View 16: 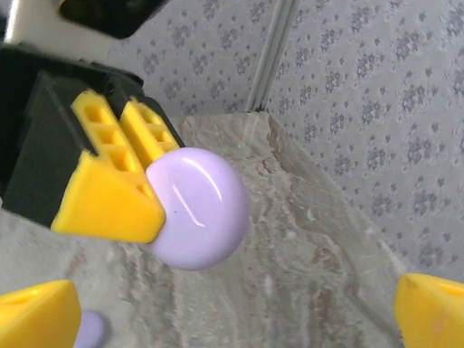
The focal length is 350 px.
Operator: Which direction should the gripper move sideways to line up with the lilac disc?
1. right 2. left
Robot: 2
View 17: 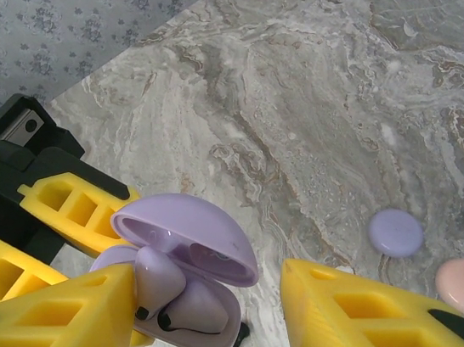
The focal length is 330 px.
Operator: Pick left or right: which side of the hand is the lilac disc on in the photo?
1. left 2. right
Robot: 2
